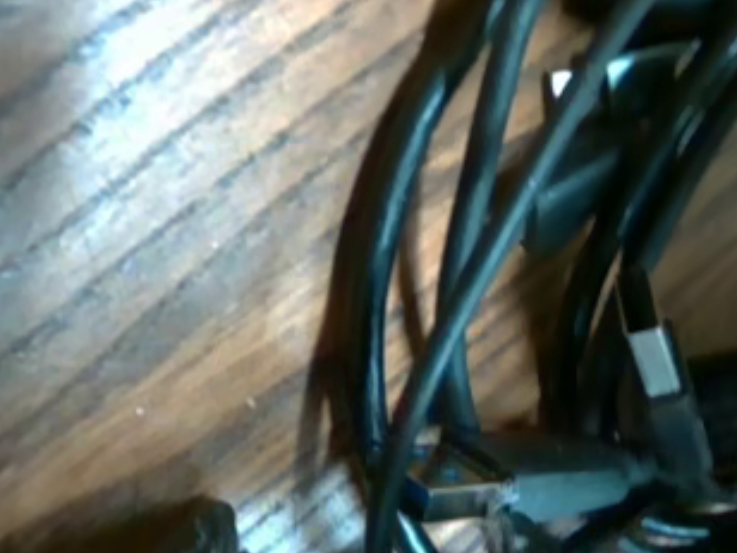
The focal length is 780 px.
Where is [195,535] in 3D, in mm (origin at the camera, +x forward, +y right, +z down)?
(82, -18, 27)

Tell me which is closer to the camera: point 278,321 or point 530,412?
point 278,321

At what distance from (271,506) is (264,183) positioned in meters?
0.042

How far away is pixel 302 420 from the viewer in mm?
100

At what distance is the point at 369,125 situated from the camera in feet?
0.313

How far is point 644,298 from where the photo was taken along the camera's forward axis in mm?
109

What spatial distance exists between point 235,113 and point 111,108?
1.4 centimetres

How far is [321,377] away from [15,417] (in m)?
0.037

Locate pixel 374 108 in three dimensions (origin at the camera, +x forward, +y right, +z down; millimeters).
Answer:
(95, 1, -21)

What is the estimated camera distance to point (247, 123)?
0.284ft

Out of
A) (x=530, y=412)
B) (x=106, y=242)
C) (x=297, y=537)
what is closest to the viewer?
(x=106, y=242)

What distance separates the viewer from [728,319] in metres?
0.150

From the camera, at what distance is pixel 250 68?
0.280 ft

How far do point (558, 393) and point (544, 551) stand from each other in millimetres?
45

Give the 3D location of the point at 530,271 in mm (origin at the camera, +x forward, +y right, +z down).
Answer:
(117, 24, -1)

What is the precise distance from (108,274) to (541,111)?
64 millimetres

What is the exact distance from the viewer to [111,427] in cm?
8.6

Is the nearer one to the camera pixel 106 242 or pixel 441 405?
pixel 106 242

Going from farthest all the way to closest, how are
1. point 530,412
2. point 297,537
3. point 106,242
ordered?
point 530,412, point 297,537, point 106,242

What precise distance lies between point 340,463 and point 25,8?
0.067 meters

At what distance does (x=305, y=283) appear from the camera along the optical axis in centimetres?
9.6

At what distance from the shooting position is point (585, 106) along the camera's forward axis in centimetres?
10.2
